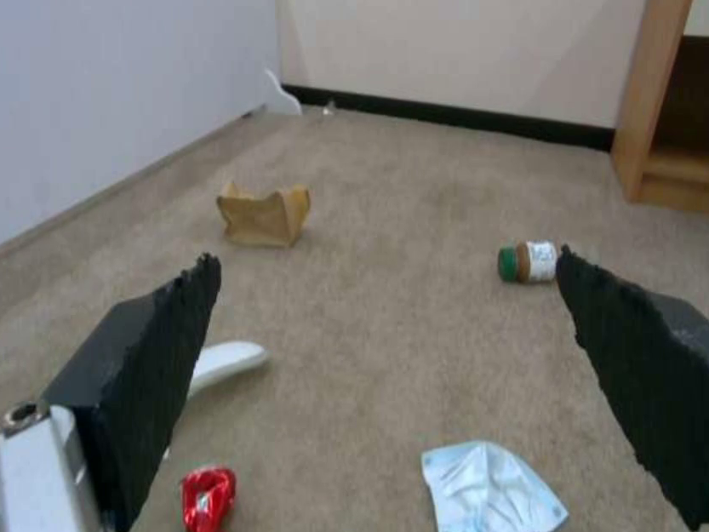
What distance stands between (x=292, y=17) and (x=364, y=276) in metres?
1.00

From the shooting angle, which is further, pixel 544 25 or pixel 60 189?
pixel 544 25

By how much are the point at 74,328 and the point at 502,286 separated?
684 mm

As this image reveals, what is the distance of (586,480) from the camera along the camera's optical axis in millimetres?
447

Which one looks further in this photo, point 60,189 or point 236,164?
point 236,164

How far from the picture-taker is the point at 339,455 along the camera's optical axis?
468 mm

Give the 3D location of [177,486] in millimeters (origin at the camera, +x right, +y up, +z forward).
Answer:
(-188, -176, 438)

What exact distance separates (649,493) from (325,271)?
50.8cm

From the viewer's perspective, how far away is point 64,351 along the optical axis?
1.920 ft

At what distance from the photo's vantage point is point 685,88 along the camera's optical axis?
106.5cm

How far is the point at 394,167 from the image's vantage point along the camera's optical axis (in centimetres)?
110.6

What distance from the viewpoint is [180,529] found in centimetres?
40.6

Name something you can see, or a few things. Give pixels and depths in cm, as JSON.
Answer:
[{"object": "green-capped bottle", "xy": [529, 261], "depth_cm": 69.6}, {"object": "brown paper bag", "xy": [264, 214], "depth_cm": 76.1}, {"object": "crushed red can", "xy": [208, 494], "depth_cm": 38.4}, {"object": "white slipper", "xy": [225, 363], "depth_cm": 51.6}, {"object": "white tissue", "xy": [494, 490], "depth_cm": 41.7}]

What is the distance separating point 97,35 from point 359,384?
31.17 inches

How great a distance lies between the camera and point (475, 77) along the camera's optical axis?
4.261ft

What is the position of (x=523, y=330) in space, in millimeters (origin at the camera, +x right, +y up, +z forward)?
(259, -74, 630)

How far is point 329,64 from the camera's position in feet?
4.78
